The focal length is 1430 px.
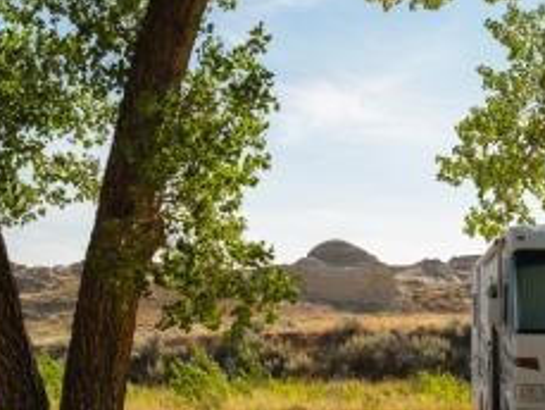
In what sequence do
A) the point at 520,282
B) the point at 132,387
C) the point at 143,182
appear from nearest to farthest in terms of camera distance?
the point at 143,182 → the point at 520,282 → the point at 132,387

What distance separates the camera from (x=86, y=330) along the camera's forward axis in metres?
14.1

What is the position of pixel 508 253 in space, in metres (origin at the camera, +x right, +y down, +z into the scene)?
(2.98, 0.62, 17.97)

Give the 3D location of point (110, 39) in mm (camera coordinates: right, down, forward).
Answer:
(-1688, -1738, 15357)

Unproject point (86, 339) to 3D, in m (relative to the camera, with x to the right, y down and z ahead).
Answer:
(-1.77, 1.29, 14.03)

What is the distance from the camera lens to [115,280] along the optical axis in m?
13.0

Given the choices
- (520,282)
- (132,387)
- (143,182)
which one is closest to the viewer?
(143,182)

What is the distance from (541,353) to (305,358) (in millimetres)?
36028

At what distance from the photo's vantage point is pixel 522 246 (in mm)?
17927

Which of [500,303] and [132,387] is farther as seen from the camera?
[132,387]

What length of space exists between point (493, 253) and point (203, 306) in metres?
7.69

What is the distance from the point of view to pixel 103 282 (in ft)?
45.0

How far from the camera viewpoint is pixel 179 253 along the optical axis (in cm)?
1315

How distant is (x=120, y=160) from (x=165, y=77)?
909mm

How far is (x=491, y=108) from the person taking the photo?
73.7 feet

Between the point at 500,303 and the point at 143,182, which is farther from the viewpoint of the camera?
the point at 500,303

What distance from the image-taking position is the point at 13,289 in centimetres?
1446

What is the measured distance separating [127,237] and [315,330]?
52.7m

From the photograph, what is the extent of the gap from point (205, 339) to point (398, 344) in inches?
418

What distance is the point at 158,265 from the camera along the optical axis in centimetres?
1322

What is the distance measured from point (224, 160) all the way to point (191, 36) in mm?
1941

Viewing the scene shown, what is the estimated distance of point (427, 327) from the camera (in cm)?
5865
